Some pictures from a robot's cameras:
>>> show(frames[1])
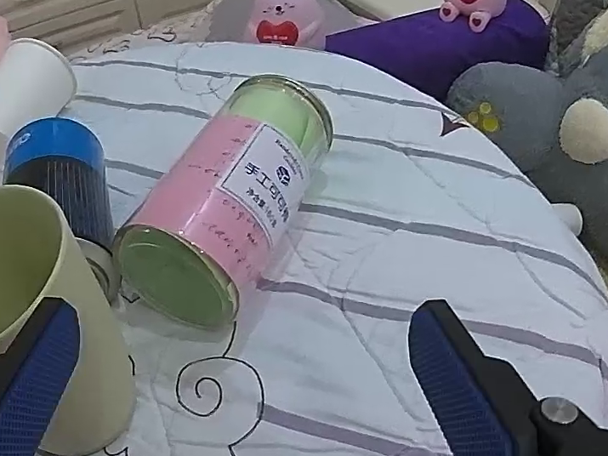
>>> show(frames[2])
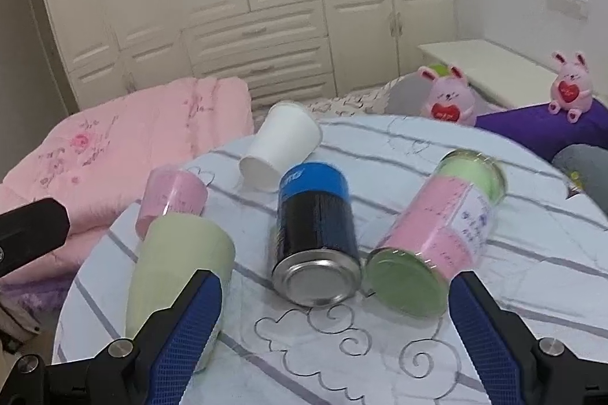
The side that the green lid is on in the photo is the right.
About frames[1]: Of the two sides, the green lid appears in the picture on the left.
